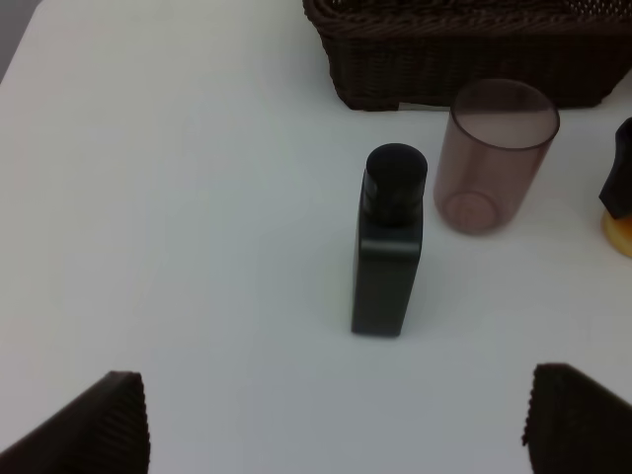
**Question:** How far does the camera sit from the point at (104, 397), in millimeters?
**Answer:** 105 millimeters

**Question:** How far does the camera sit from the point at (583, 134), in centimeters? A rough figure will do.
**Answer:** 50 centimeters

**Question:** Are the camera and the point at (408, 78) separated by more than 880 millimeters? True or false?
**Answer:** False

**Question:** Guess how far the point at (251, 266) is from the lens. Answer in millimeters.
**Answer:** 416 millimeters

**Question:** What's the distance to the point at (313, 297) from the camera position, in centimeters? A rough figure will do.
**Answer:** 40 centimeters

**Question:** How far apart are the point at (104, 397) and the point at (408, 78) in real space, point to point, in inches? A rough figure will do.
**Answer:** 16 inches

